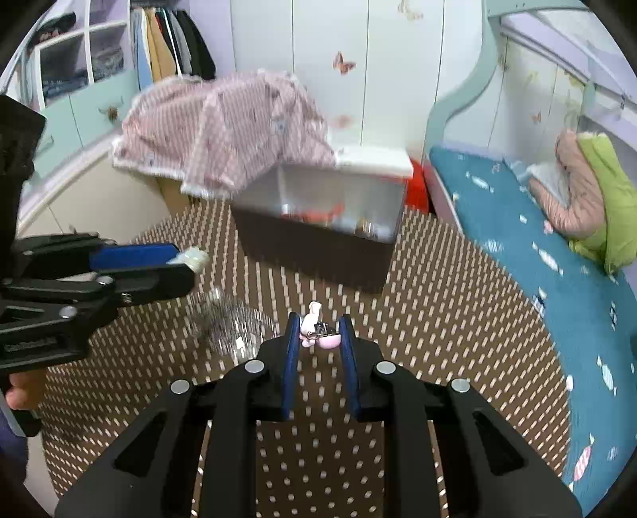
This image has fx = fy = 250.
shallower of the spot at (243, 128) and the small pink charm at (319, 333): small pink charm at (319, 333)
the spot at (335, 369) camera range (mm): 165
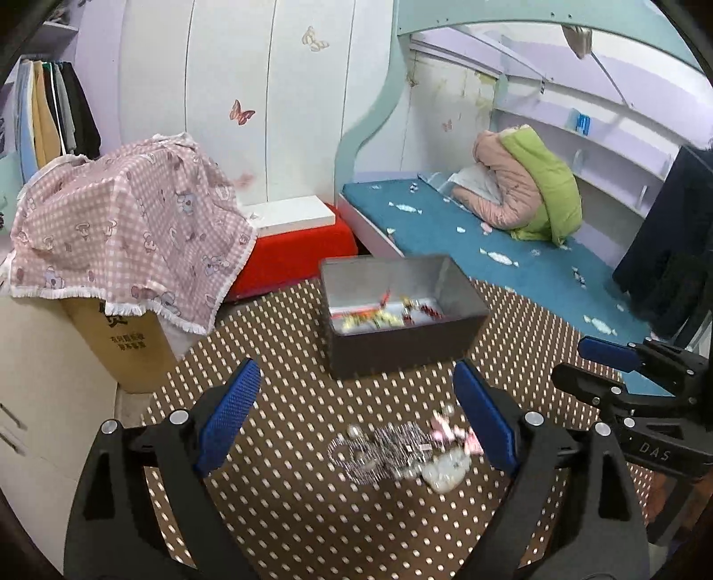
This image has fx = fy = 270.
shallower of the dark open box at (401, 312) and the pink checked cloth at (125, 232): dark open box
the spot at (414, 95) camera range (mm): 1264
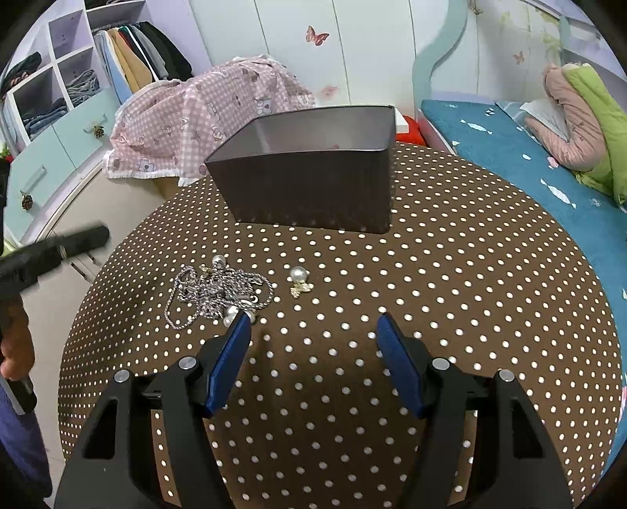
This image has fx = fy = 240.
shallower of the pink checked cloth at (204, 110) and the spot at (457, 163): spot at (457, 163)
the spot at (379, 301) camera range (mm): 141
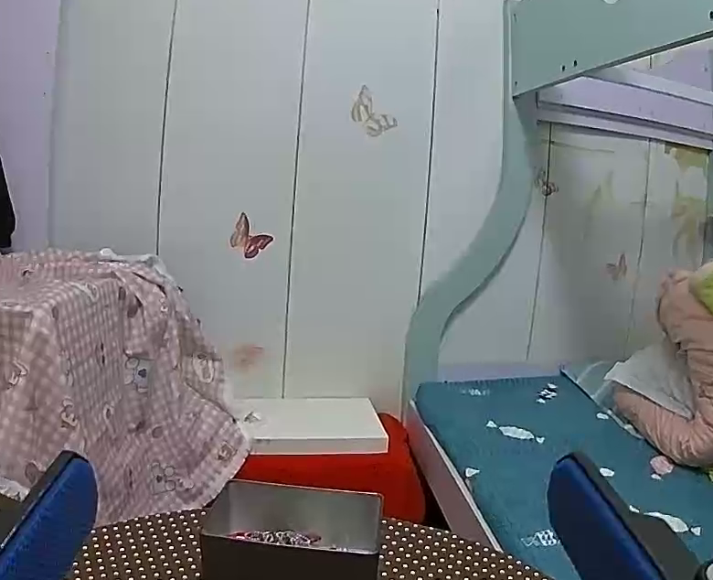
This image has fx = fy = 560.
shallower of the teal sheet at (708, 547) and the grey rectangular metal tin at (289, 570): grey rectangular metal tin
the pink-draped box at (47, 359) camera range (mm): 846
